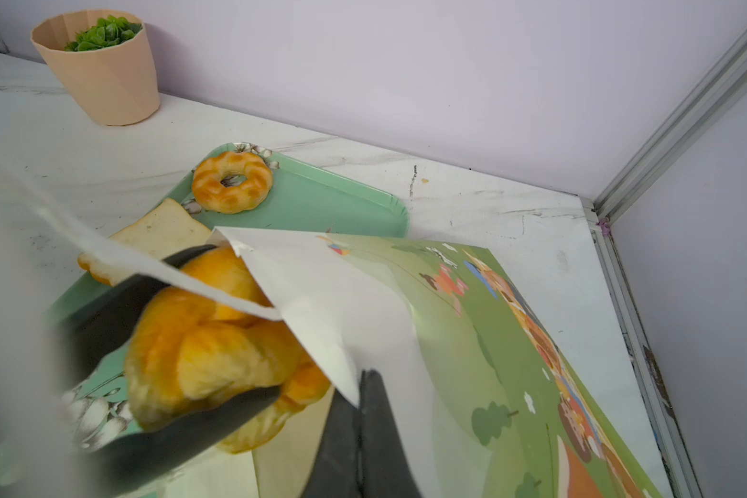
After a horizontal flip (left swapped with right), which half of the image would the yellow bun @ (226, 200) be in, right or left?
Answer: right
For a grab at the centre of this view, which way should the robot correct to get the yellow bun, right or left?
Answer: left
